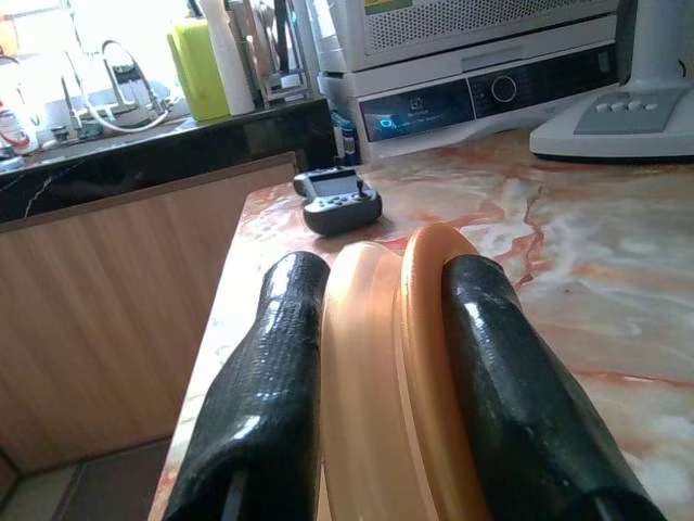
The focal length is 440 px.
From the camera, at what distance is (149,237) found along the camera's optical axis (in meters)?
0.949

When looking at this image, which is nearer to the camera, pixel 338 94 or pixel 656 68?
pixel 656 68

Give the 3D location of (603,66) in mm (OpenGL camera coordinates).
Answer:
(475, 359, -789)

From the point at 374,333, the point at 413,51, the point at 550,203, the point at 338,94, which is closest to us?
the point at 374,333

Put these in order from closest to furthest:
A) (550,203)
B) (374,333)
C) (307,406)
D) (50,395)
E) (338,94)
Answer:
(307,406)
(374,333)
(550,203)
(338,94)
(50,395)

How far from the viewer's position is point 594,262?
0.328 meters

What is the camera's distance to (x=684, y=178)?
0.433 metres

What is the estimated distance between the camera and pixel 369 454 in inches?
3.08

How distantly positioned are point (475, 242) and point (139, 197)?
0.771 m

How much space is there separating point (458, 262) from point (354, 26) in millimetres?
764

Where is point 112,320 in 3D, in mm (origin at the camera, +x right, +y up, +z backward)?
(-549, -139, -1013)

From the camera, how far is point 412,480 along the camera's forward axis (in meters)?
0.074

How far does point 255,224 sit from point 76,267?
608mm

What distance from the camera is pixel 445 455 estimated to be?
2.69 inches

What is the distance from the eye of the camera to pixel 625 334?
0.252 m

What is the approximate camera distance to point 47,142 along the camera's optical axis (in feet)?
4.143

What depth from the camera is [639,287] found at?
0.289 metres

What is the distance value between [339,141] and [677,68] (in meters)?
0.567

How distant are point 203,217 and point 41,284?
0.392 m

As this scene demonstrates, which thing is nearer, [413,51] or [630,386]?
[630,386]

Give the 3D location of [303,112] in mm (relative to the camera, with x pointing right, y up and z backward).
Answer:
(-90, 306, -891)

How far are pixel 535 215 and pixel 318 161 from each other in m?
0.591

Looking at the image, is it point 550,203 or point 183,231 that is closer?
point 550,203
